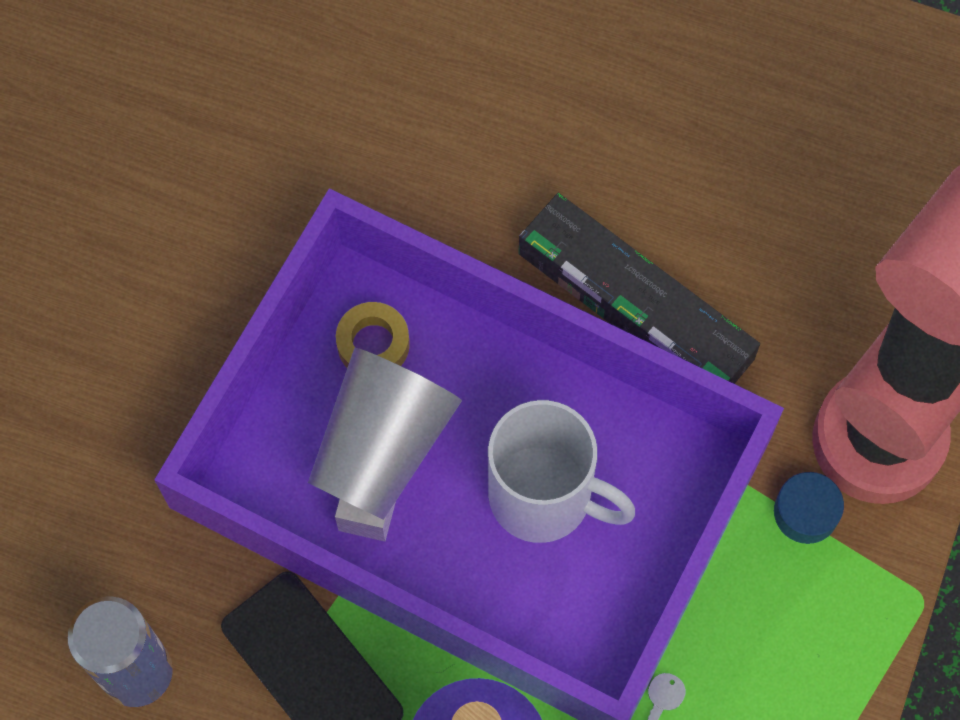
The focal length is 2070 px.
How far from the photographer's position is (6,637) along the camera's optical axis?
1.536 metres

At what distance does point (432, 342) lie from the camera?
1.609 meters

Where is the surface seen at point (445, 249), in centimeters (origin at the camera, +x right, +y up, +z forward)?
(-2.6, 8.3, 155.7)

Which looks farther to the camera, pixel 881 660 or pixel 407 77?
pixel 407 77

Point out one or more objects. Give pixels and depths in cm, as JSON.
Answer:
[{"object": "box", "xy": [633, 290], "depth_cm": 158.5}]

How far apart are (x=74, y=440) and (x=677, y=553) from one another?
1.533ft

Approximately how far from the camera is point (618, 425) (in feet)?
5.202

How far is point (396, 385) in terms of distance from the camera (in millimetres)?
1461

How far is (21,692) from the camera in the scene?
152.2cm

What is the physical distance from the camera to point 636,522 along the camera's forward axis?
5.117 feet

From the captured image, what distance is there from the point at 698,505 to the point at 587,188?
10.84 inches

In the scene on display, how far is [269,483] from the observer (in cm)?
157.1

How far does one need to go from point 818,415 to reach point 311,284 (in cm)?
40.1

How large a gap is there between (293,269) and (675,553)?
356mm

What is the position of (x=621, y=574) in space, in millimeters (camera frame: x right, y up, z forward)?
(106, -160, 1546)

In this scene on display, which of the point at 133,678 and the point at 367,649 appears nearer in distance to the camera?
the point at 133,678

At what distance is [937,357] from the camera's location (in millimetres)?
1330

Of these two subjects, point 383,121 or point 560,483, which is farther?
point 383,121
